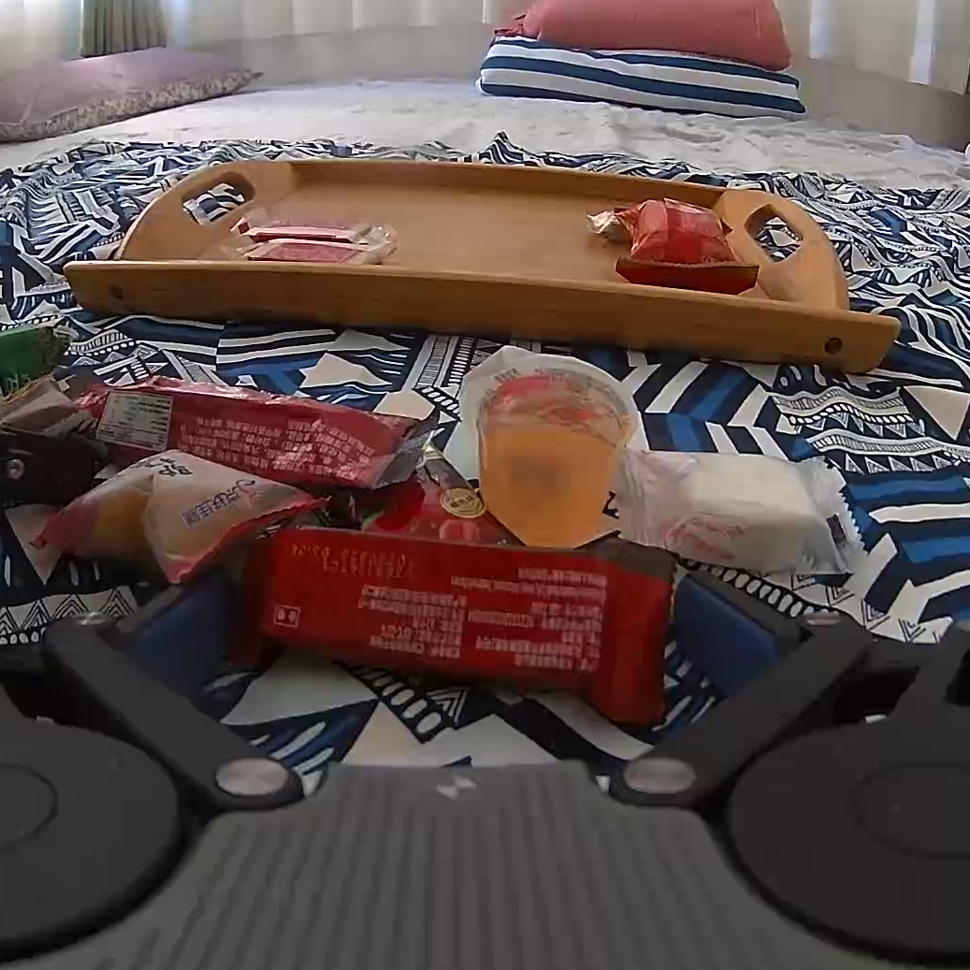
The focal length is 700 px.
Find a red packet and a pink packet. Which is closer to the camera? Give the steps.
Red packet: at (468, 609), depth: about 13.0 cm
Pink packet: at (187, 506), depth: about 15.2 cm
Comparison: 13.0 < 15.2
Answer: red packet
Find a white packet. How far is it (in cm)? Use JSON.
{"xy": [730, 511], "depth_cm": 15.8}
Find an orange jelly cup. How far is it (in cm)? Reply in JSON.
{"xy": [547, 459], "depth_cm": 17.0}
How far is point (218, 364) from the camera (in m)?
0.26
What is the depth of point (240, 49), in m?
1.64
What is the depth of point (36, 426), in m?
0.18
